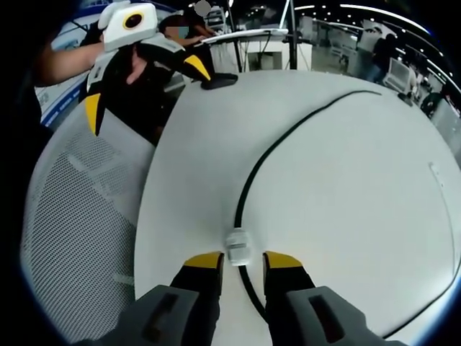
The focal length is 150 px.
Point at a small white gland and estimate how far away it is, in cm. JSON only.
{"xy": [239, 249], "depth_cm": 11.4}
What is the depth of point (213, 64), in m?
1.346
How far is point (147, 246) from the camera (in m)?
0.140
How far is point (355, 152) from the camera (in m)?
0.174
